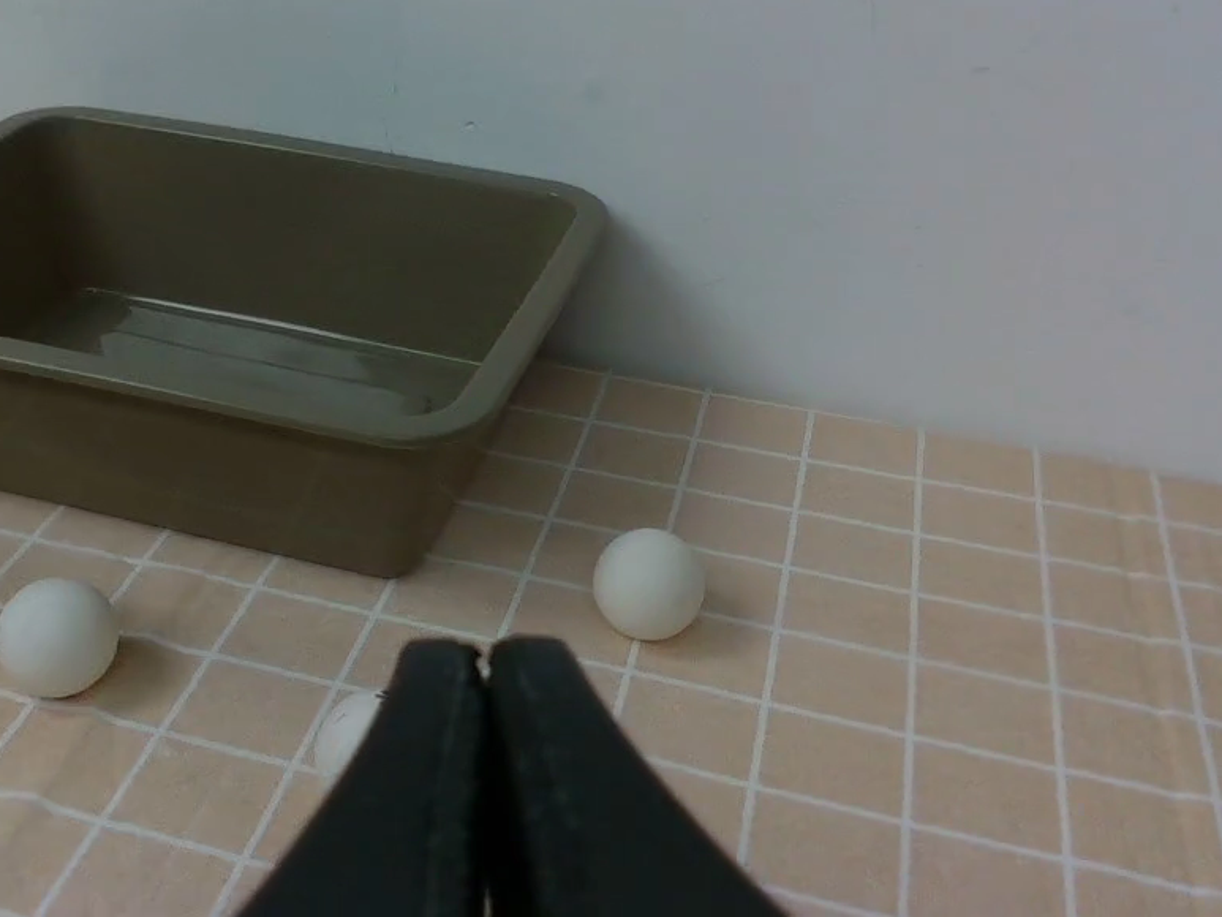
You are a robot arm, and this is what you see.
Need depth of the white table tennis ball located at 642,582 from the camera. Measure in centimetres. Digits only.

50.9

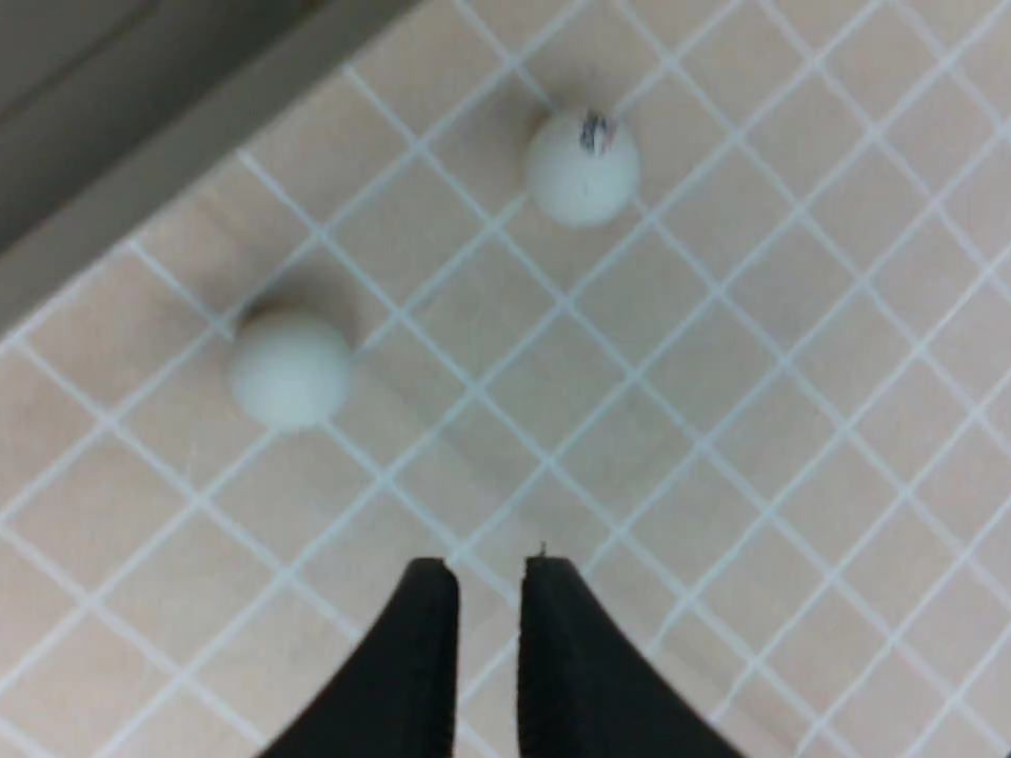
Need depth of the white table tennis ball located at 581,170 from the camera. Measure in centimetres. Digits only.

30.9

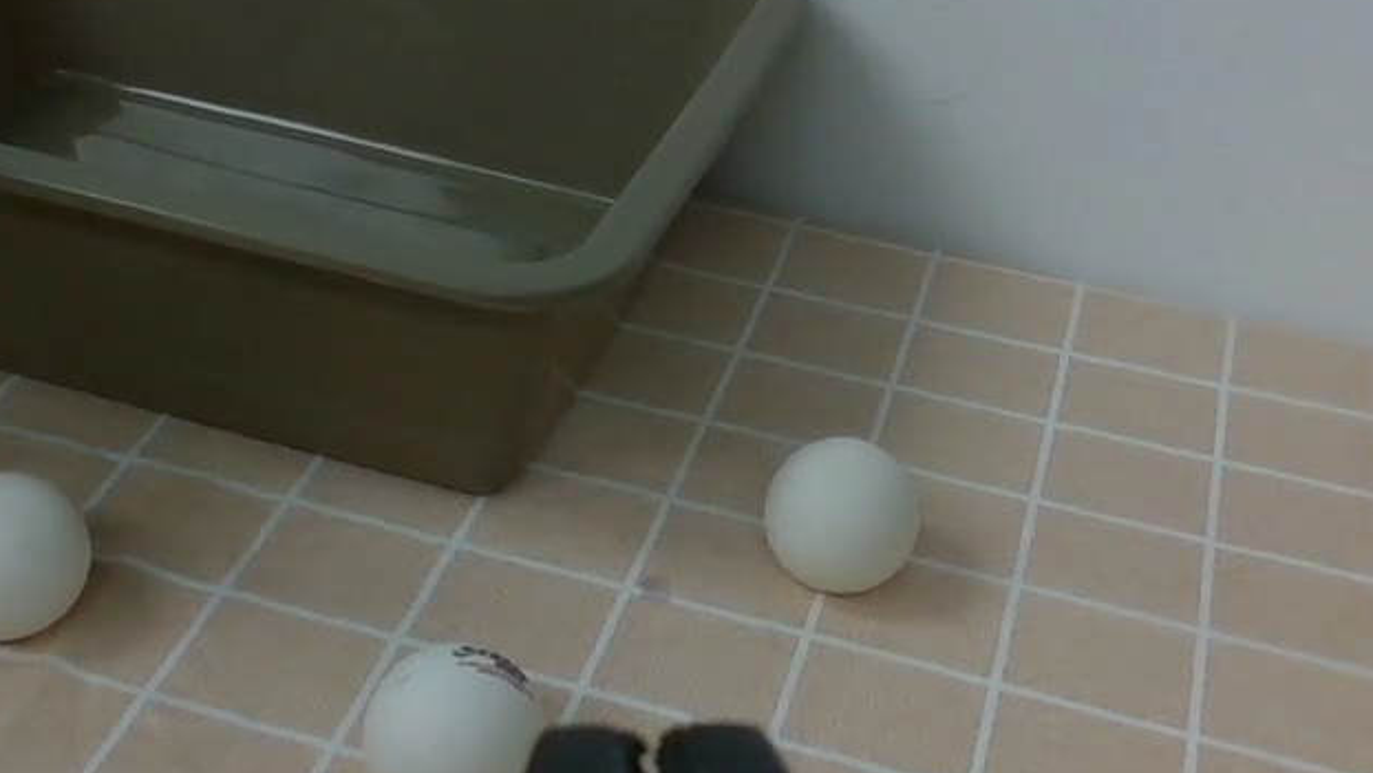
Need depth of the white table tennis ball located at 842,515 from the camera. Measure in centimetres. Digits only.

50.5

